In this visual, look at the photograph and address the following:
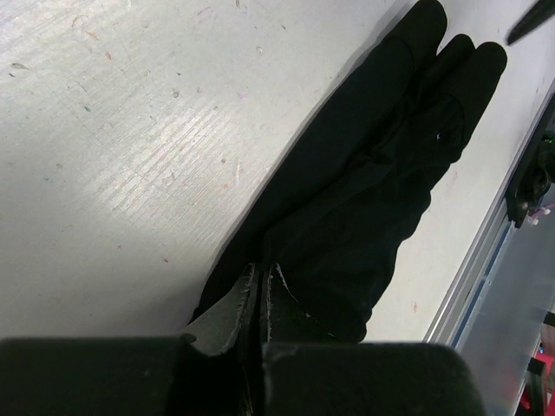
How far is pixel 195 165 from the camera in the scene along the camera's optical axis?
0.128m

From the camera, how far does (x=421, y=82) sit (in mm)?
179

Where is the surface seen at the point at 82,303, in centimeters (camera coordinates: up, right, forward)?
(-3.0, -6.5, 10.9)

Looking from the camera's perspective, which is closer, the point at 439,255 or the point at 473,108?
the point at 473,108

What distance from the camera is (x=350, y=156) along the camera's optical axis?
17.5 cm

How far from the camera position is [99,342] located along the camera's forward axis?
34 mm

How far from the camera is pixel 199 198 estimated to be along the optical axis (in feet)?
0.431

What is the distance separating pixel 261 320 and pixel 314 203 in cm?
8.3

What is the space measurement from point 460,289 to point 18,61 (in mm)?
382

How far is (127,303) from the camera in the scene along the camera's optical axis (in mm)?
119

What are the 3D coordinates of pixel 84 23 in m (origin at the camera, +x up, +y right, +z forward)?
(0.054, -0.057, 0.096)

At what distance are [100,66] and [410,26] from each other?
15.4 cm

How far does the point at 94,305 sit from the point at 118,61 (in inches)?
3.12

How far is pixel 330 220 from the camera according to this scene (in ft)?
0.549

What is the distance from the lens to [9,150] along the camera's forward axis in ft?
0.296

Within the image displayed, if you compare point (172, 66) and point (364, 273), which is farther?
point (364, 273)

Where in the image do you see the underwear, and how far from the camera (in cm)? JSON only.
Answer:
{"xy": [363, 173], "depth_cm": 17.1}

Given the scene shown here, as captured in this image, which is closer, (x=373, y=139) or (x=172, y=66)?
(x=172, y=66)
